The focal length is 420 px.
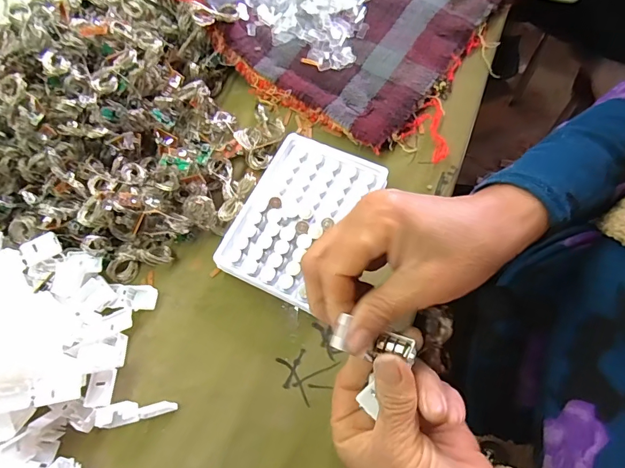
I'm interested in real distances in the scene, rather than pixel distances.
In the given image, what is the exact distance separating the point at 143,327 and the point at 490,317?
302mm

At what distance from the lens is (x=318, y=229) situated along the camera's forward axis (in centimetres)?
33.0

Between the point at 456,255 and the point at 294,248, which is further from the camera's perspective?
the point at 294,248

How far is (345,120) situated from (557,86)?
116.7 centimetres

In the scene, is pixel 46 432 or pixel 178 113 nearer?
pixel 46 432

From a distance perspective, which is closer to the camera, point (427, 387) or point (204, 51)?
point (427, 387)

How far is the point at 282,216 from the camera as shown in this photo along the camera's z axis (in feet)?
1.117

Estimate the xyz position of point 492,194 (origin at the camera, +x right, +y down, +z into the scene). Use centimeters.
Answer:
(10.3, -2.3, 24.4)

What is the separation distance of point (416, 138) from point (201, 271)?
0.220 metres

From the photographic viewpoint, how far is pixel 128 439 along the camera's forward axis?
1.020 feet

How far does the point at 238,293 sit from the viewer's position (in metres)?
0.343

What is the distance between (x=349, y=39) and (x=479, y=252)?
10.86 inches

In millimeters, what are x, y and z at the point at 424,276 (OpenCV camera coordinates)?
(57, 22, 217)

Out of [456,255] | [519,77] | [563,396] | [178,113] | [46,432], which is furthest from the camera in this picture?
[519,77]

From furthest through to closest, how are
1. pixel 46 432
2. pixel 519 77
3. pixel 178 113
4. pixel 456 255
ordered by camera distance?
pixel 519 77 → pixel 178 113 → pixel 46 432 → pixel 456 255

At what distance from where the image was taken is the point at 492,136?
121.3 centimetres

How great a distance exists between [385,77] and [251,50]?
0.431 ft

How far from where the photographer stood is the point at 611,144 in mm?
263

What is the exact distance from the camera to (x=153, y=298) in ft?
1.138

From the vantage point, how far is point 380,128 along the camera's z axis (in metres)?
0.364

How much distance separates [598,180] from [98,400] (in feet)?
1.202

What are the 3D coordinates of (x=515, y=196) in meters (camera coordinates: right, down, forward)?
(0.116, -0.022, 0.242)

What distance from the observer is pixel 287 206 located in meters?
0.347
